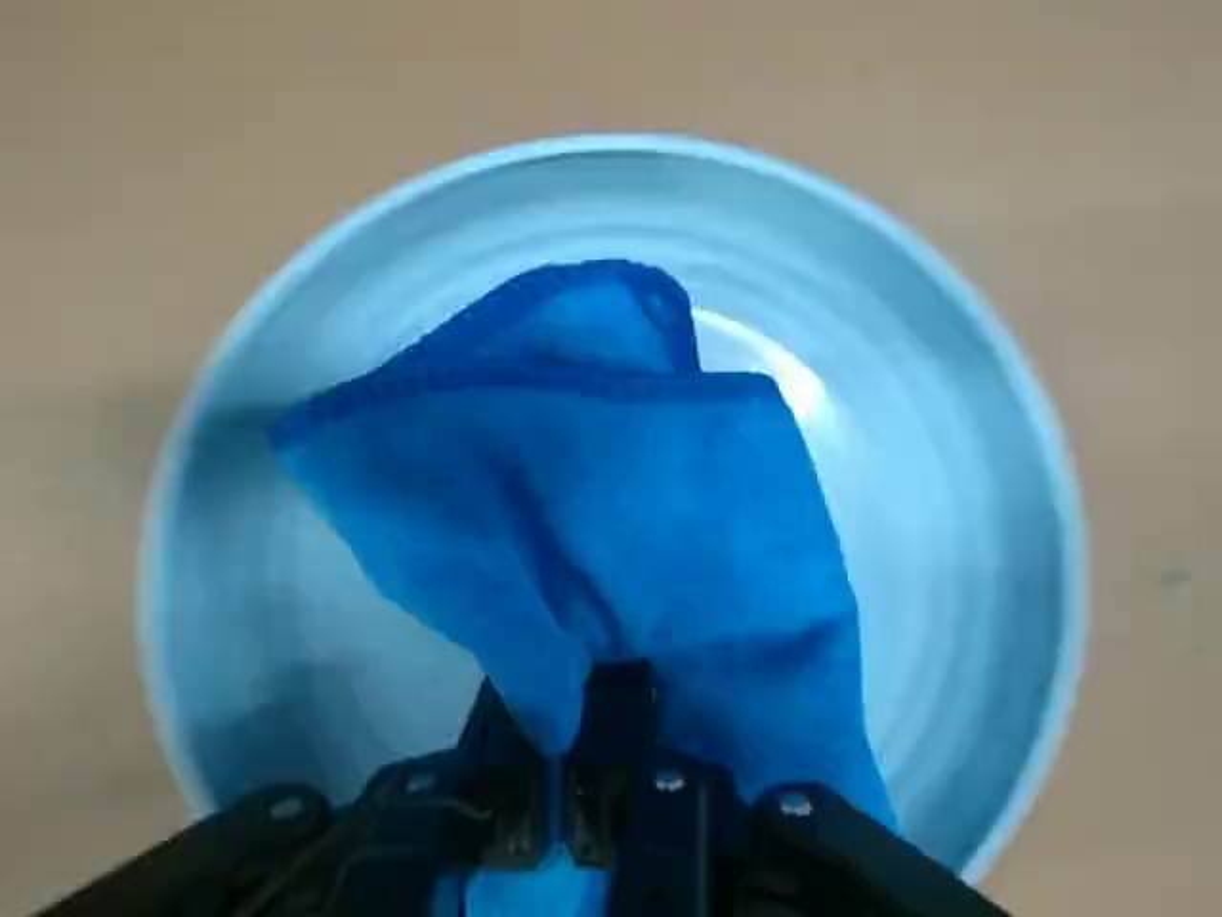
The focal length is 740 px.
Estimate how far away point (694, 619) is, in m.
0.133
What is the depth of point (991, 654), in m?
0.171
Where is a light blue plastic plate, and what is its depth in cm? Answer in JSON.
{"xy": [281, 673], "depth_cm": 16.9}
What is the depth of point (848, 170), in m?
0.173
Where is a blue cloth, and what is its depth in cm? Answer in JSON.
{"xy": [569, 497], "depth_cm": 12.9}
